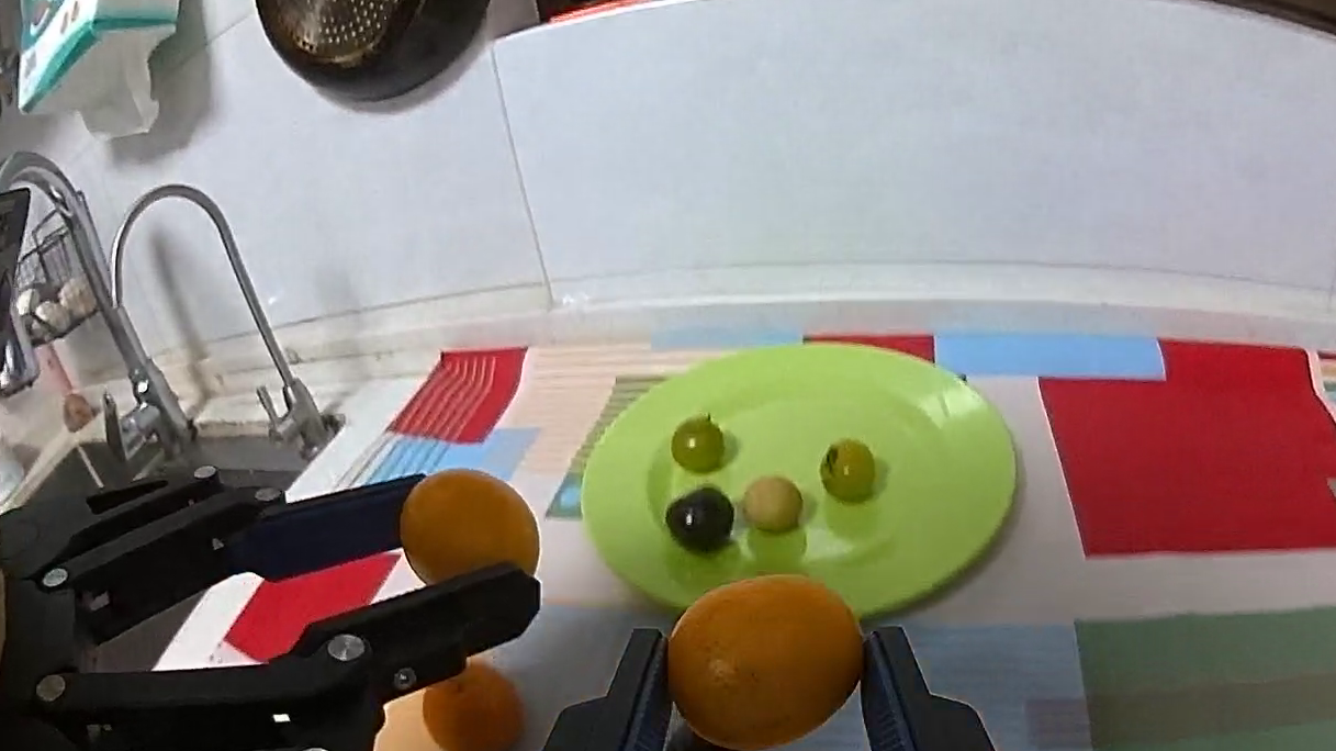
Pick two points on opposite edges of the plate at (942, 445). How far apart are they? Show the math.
Real size ≈ 21.5 cm
Edge pixels: (587, 467), (1014, 488)
Size in the image = √((1014 − 587)² + (488 − 467)²) = 428 px
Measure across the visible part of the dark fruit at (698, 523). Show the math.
Real size ≈ 3.0 cm
Edge pixels: (673, 536), (733, 506)
Size in the image = √((733 − 673)² + (536 − 506)²) = 67 px
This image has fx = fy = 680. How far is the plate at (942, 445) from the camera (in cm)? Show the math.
Distance = focal length × real size / size in the image = 680 × 21.5 / 428 = 34.2 cm
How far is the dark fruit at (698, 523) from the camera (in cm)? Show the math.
Distance = focal length × real size / size in the image = 680 × 3.0 / 67 = 30.4 cm
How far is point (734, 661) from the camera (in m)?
0.108
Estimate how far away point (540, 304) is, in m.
0.476
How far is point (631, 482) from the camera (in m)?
0.343
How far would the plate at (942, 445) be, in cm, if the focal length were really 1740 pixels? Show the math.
Distance = focal length × real size / size in the image = 1740 × 21.5 / 428 = 87.4 cm
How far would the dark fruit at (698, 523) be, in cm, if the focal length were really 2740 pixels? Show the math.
Distance = focal length × real size / size in the image = 2740 × 3.0 / 67 = 122.7 cm
